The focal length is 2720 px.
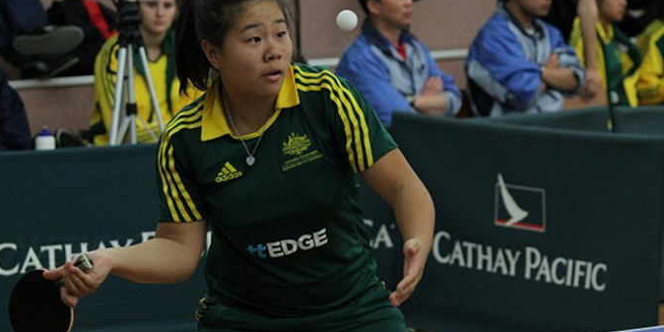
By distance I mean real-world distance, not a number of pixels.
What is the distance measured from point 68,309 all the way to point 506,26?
9.29 m

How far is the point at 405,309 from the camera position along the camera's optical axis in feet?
41.4

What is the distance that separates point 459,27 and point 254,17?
11.9 meters

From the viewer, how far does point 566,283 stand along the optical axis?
11453 millimetres

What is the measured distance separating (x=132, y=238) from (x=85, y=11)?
381cm

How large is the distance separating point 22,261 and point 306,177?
4857 mm

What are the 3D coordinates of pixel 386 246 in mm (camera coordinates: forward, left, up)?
(12495, -251, -371)

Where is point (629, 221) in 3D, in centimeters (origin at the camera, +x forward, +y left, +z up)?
(1112, -121, -23)

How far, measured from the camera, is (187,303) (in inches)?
471

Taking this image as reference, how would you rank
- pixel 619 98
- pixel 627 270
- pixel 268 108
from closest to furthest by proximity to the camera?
pixel 268 108 → pixel 627 270 → pixel 619 98

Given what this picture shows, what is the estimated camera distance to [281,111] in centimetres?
667

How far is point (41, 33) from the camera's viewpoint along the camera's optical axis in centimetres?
1465

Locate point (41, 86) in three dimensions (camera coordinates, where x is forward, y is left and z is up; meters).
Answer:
(15.32, 1.63, 0.45)

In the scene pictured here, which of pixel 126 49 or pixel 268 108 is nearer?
pixel 268 108

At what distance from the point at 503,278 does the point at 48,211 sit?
6.61 feet

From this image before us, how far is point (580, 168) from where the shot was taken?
11.4 m

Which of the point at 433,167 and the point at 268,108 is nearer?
the point at 268,108

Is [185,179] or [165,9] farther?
[165,9]

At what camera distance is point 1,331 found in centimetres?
1134

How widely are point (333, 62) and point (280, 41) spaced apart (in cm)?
1037

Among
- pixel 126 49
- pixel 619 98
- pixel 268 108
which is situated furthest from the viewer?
pixel 619 98

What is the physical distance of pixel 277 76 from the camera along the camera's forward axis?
6409mm

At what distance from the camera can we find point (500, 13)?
50.1 ft
